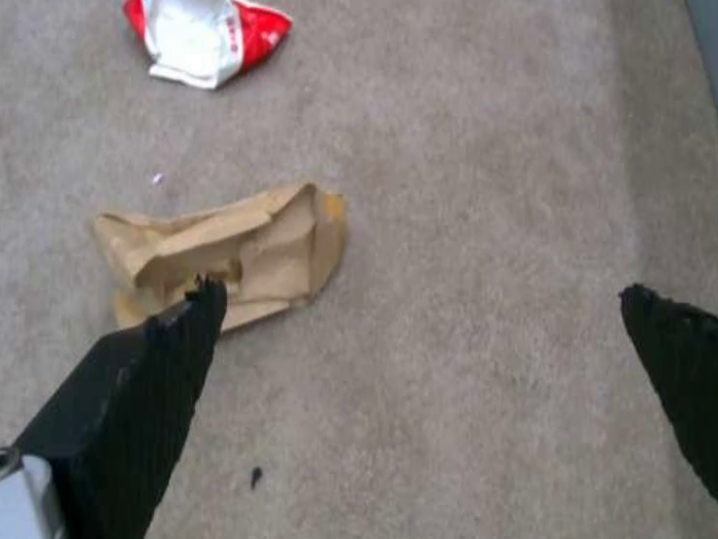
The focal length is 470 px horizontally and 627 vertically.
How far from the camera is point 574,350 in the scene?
377 mm

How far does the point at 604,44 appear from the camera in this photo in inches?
23.74

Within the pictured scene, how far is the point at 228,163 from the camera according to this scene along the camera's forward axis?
0.45 m

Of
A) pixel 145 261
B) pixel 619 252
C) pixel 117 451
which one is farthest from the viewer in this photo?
pixel 619 252

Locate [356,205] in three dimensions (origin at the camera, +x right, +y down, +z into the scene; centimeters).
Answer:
(-0.1, -4.4, 43.7)

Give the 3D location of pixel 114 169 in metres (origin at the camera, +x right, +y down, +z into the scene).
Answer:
(-0.216, -0.066, 0.437)

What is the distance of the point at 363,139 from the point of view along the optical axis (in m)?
0.48

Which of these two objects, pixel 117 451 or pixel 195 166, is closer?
pixel 117 451

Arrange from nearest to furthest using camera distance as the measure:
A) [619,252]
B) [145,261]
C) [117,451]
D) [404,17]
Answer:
[117,451] → [145,261] → [619,252] → [404,17]

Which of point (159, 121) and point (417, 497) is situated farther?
point (159, 121)

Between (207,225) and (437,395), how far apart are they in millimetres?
185

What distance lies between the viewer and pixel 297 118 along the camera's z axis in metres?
0.49

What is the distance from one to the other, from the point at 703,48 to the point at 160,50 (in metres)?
0.67

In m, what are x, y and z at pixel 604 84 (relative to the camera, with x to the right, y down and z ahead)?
(0.297, -0.168, 0.561)

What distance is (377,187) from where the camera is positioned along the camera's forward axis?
44.9cm

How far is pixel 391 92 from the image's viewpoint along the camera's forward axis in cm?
51.9

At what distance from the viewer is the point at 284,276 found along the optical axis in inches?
14.05

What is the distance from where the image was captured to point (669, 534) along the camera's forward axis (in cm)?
31.0

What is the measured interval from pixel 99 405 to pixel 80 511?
0.01 metres

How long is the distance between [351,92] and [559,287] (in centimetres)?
26.1

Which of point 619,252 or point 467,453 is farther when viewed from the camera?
point 619,252

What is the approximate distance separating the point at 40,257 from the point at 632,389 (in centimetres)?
47.4
